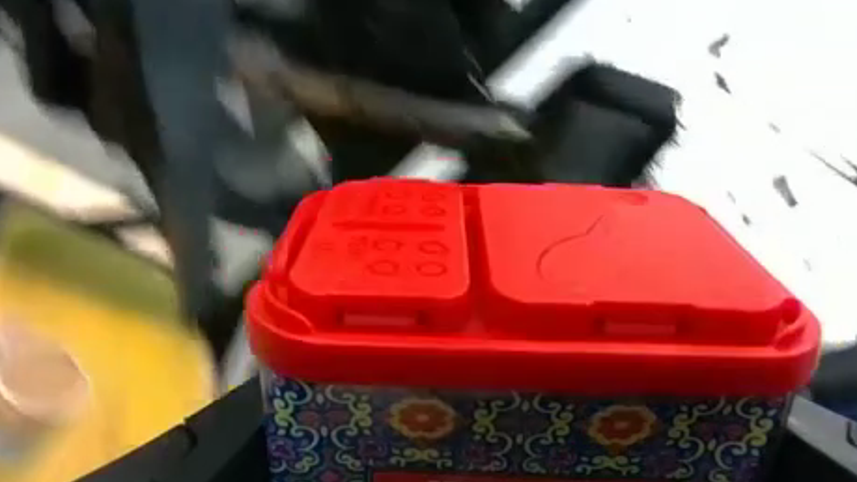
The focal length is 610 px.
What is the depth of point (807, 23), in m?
3.08
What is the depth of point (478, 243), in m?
0.08
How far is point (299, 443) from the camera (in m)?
0.07
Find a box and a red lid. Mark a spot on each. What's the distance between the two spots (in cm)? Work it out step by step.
Box: pixel (534, 348), depth ≈ 6.4 cm
Red lid: pixel (555, 288), depth ≈ 6.6 cm
Difference in the image plane ≈ 0.7 cm
Depth difference = 6.6 - 6.4 = 0.2 cm
Distance = sqrt(difference in the image plane^2 + depth difference^2) = sqrt(0.7^2 + 0.2^2) = 0.7 cm
